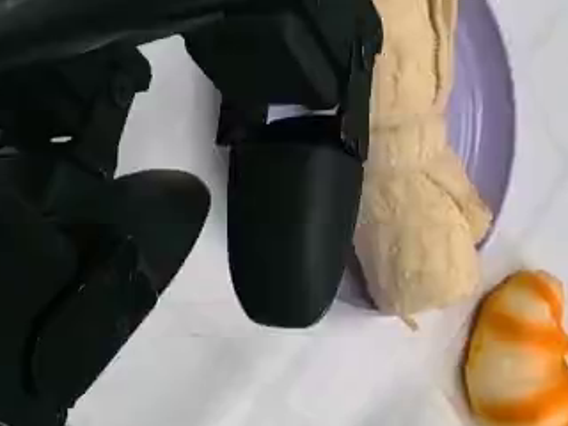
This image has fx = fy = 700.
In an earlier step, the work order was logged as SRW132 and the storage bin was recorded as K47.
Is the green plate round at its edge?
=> The plate has a curved edge, but it is purple rather than green.
For the point at (492, 100) and the towel seen at (412, 114), how much farther from the camera is the first? Reply in plain English.
=> Taking the towel seen at (412, 114) as the reference, the point at (492, 100) is farther away by 9.2 cm.
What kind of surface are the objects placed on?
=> A white, smooth surface
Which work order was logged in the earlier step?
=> The work order logged was SRW132.
How far off is the point at (212, 98) from whoever took this picture? Reply in plain English.
=> Along the camera's viewing axis, the point at (212, 98) is 31.1 cm out.
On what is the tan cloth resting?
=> On a plate
